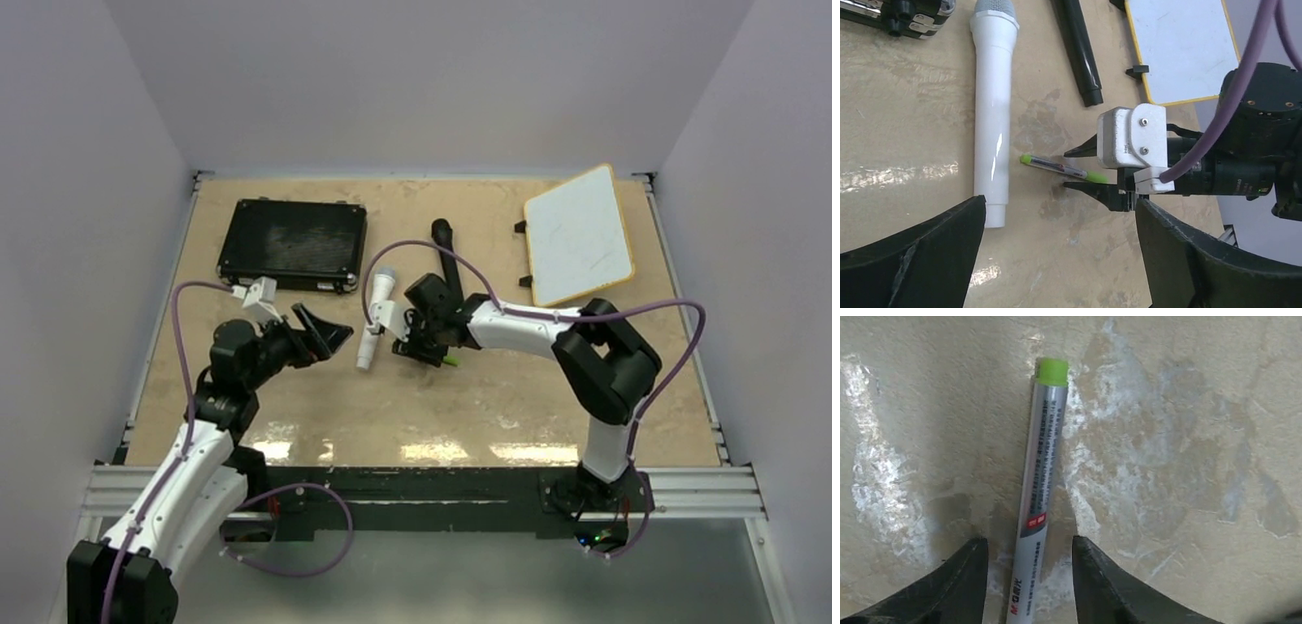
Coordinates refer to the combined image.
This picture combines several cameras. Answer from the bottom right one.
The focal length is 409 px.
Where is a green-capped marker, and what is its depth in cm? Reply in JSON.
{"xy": [1041, 469], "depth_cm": 13.6}
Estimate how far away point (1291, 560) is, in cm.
17.2
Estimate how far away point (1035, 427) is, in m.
0.133
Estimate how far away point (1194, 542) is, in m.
0.162
